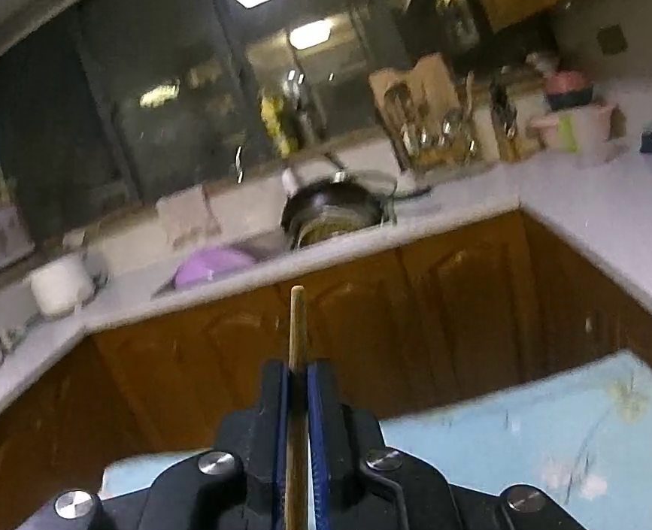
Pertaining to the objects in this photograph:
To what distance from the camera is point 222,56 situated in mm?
1843

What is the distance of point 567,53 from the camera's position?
1.593 m

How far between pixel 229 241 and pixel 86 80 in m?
1.088

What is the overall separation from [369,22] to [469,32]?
0.442 m

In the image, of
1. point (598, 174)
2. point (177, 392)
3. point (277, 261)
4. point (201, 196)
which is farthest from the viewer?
point (201, 196)

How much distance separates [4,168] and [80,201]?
1.602 feet

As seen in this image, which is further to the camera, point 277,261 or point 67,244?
point 67,244

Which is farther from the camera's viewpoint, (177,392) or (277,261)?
(177,392)

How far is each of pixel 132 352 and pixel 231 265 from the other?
44.3 cm

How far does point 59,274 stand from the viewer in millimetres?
1568

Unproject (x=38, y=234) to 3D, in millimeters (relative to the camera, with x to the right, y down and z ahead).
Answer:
(-1490, -152, 2071)

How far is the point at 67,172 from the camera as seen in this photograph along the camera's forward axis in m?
1.995

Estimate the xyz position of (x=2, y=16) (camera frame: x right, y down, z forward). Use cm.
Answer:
(-157.9, -123.0, 161.8)

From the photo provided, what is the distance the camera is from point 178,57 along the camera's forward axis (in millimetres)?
1846

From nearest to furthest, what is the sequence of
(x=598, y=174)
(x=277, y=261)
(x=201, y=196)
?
(x=598, y=174) < (x=277, y=261) < (x=201, y=196)

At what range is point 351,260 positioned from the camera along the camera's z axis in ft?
4.153

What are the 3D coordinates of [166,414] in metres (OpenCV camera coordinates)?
(-0.544, 0.524, 1.477)

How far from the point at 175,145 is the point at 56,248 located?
78.2 cm

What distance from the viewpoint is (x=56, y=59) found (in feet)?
5.998

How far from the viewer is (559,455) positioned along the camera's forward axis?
41.3cm

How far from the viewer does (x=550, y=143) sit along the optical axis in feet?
4.723

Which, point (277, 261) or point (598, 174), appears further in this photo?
point (277, 261)

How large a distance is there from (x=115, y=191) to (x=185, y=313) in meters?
1.014
